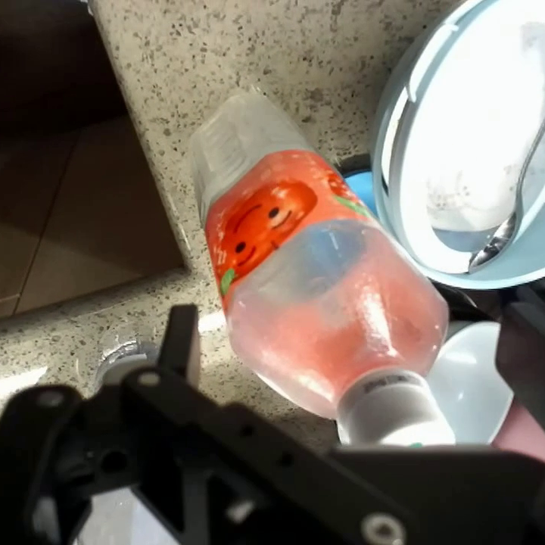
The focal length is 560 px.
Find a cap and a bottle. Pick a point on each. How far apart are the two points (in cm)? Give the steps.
Cap: pixel (388, 413), depth ≈ 17.3 cm
Bottle: pixel (331, 305), depth ≈ 19.7 cm
Gap across the image ≈ 3.5 cm
Depth gap = 19.7 − 17.3 = 2.4 cm
Straight-line distance = √(gap across the image² + depth gap²) = √(3.5² + 2.4²) = 4.2 cm
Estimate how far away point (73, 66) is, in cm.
115.2
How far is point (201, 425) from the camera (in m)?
0.09
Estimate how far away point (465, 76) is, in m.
0.39
